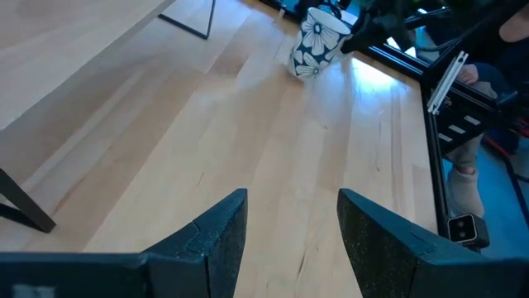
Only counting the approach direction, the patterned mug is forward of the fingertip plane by 0.411 m.
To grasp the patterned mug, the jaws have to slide right.
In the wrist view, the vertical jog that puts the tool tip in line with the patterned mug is 0.090 m up.
